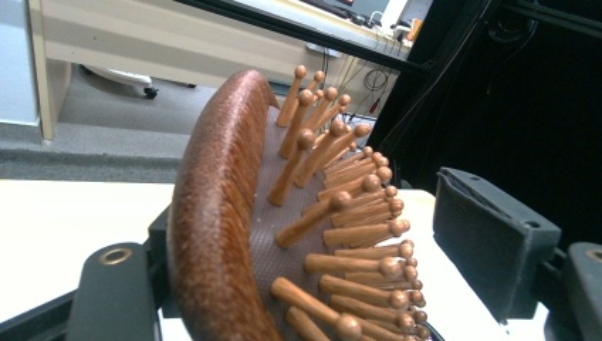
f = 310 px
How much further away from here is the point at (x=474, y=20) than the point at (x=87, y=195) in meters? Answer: 0.832 m
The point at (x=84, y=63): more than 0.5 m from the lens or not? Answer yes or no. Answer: yes
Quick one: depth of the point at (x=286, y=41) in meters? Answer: 1.283 m
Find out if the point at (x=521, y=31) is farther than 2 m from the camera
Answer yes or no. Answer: no
